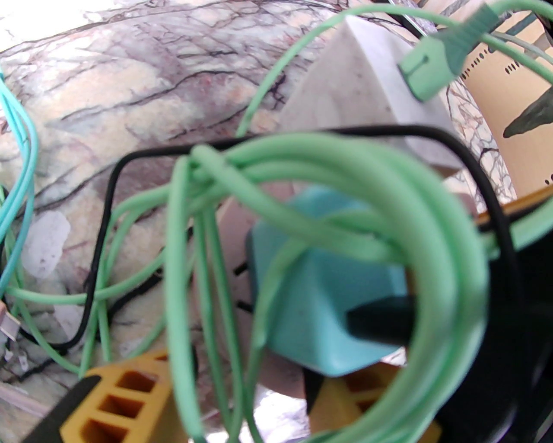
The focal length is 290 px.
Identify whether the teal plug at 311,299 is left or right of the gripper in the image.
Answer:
The answer is right.
